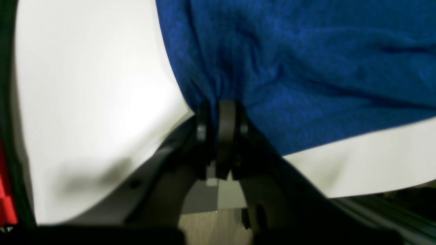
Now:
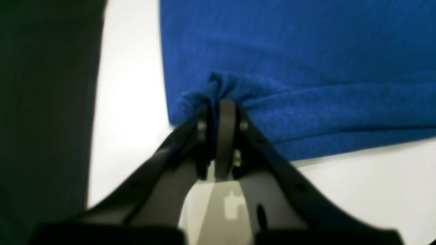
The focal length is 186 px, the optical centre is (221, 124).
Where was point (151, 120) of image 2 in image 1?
out of view
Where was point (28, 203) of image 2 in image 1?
out of view
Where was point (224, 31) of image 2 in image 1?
out of view
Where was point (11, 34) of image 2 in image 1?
out of view
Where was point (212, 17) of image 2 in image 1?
out of view
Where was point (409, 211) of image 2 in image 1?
out of view
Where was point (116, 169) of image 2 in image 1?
[40, 19]
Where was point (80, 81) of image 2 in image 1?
out of view
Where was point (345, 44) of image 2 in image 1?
out of view
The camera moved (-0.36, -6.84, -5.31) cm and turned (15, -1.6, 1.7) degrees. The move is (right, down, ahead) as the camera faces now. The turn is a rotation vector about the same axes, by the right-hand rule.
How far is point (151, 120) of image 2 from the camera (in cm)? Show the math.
Same point in image 1: out of view, so can't triangulate
Depth ≈ 18.0 cm
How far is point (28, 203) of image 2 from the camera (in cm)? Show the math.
Same point in image 1: out of view, so can't triangulate
Depth ≈ 15.4 cm
